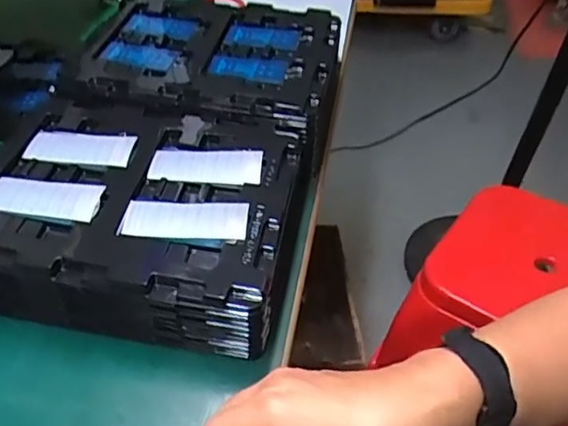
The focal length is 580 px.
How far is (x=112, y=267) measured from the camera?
1.393 feet

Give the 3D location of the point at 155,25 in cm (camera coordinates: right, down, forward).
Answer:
(-15.0, -21.8, 66.1)

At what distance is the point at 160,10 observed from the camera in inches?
26.95

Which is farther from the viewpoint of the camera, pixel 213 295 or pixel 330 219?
pixel 330 219

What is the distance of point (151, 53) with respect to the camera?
2.025 feet

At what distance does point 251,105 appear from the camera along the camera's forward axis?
0.565 metres

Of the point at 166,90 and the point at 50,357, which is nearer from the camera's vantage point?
the point at 50,357

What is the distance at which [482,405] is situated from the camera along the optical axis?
334 mm

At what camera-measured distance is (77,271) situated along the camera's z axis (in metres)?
0.425

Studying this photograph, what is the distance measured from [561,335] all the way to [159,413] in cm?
27.9

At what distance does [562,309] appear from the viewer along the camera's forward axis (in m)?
0.393

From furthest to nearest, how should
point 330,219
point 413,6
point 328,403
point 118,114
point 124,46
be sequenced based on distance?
point 413,6 > point 330,219 > point 124,46 > point 118,114 > point 328,403

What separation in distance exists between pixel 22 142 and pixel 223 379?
0.947 ft

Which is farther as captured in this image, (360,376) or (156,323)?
(156,323)

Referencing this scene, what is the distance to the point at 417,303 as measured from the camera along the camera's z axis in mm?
907

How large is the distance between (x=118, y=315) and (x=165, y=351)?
4.8 centimetres

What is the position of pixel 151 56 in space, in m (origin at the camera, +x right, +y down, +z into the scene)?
(-0.144, -0.169, 0.613)

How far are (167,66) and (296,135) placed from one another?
163mm

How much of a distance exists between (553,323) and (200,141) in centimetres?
33.6

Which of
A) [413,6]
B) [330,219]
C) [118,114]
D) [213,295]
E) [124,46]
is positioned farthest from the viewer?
[413,6]

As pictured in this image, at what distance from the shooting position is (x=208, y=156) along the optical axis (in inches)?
20.65

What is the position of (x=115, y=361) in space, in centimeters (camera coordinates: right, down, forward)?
(-13.2, 11.7, 44.4)

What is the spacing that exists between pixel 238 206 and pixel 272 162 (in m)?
0.070
